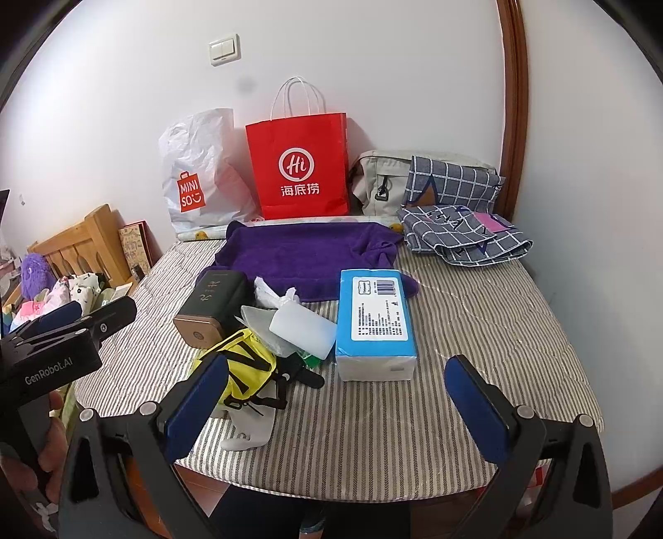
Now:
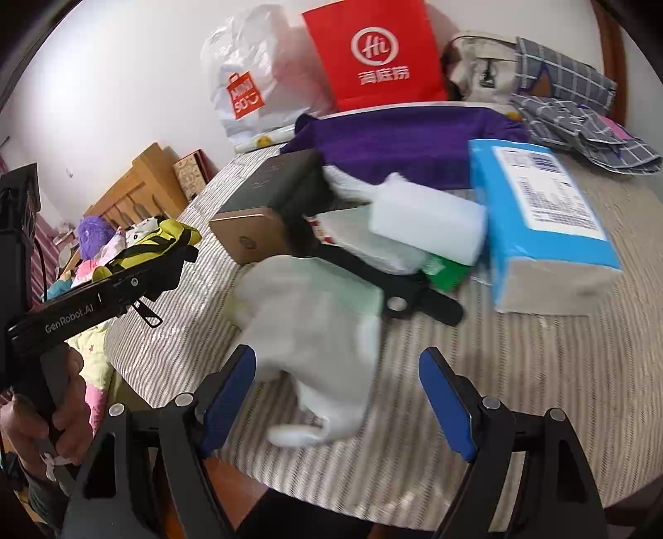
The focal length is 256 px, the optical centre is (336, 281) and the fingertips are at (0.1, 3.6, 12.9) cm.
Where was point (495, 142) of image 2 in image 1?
[357, 272]
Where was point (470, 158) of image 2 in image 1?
[339, 282]
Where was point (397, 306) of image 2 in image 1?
[287, 377]
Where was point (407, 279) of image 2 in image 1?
[291, 363]
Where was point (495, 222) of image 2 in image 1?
[336, 335]
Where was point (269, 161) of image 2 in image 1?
[209, 272]
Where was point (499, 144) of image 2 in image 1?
[358, 275]
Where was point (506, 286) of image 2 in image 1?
[340, 369]
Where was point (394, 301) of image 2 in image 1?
[285, 375]
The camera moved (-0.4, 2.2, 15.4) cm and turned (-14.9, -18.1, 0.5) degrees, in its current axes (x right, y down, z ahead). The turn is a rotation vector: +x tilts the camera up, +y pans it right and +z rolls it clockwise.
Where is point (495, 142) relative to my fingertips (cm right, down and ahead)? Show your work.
Match in image 1: (357, 272)
Lens distortion: too large to triangulate
Depth by eye: about 17.8 cm
Right of the camera: about 14.8 cm
Down from the camera: about -13.0 cm
Offset = (right, down, depth) - fingertips = (14.8, -13.0, 17.8) - (0.1, 3.6, 12.9) = (14.7, -16.6, 4.9) cm
Between the fingers? no
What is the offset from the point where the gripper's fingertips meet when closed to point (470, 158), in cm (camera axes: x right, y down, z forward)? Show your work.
Match in image 1: (339, 282)
Lens distortion: too large to triangulate
Depth by eye: about 20.4 cm
Right of the camera: about 13.0 cm
Down from the camera: about -12.0 cm
Offset = (right, down, depth) - fingertips = (13.0, -12.0, 20.4) - (0.1, 3.6, 12.9) = (12.9, -15.6, 7.5) cm
Between the fingers? no
